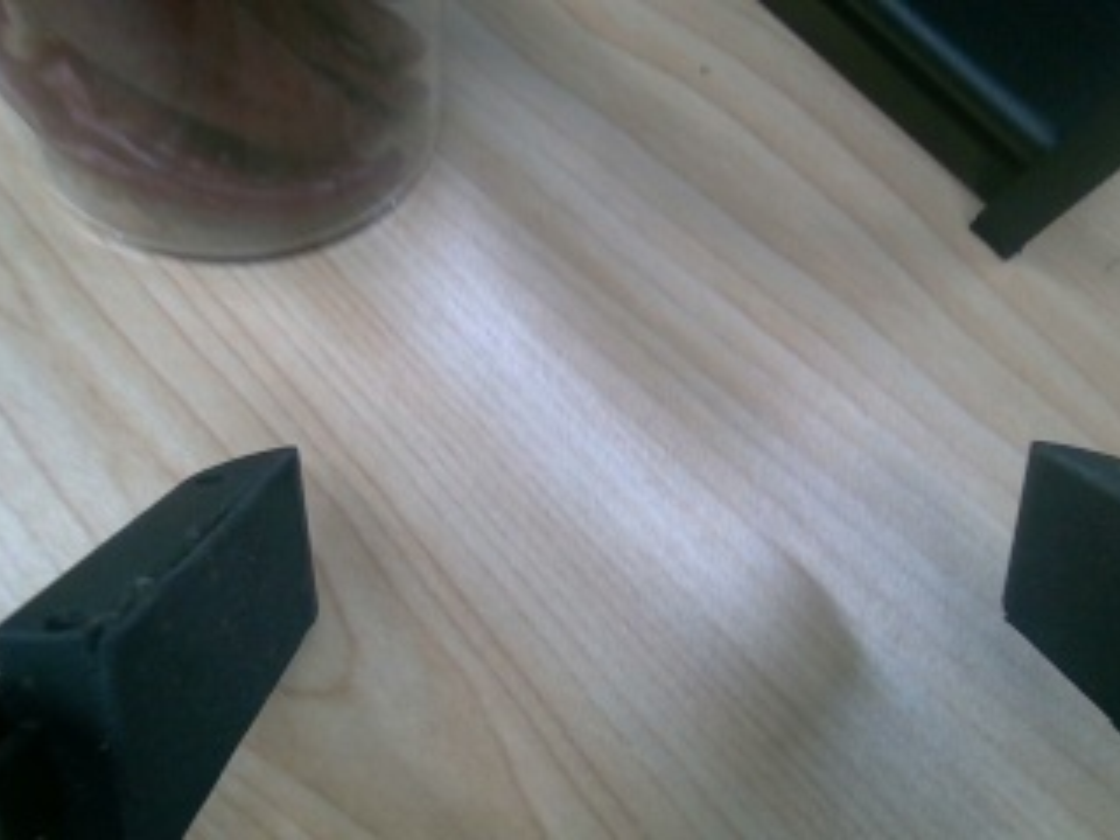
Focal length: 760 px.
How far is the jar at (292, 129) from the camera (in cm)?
10.2
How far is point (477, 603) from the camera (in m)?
0.103
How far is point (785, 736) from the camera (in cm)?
10.5
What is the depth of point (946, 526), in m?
0.122
